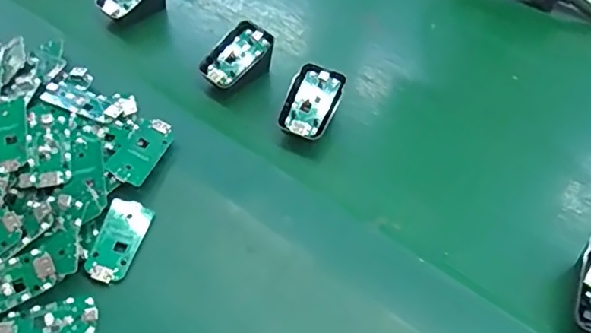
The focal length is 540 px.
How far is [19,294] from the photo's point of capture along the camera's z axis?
1.180ft

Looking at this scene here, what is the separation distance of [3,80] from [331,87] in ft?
0.941

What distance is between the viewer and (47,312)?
1.186 ft

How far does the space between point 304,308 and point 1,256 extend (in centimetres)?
21.2

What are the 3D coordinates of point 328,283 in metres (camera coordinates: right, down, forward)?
(0.024, 0.085, 0.386)

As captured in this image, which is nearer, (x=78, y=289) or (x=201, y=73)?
(x=78, y=289)

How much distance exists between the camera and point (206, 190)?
429mm

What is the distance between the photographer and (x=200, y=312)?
37.1 cm

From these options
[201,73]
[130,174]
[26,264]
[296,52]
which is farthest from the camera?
[296,52]

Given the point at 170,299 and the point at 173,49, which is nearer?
the point at 170,299

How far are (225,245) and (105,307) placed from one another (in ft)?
0.305

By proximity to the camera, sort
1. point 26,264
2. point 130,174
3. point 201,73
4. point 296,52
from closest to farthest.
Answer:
point 26,264 → point 130,174 → point 201,73 → point 296,52

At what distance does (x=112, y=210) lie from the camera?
0.402 metres

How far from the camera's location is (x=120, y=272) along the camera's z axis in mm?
383

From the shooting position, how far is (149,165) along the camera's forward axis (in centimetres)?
42.5

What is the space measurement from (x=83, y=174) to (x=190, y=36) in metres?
0.213

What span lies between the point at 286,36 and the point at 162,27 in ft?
0.438

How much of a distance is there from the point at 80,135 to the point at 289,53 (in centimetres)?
22.8

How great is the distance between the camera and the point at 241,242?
40.4 cm

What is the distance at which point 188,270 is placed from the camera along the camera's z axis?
1.274 feet

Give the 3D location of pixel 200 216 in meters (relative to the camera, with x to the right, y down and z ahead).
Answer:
(-0.073, 0.038, 0.413)

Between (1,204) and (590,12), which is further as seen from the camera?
(590,12)

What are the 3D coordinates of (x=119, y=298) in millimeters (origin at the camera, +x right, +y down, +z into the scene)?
(-123, 92, 374)
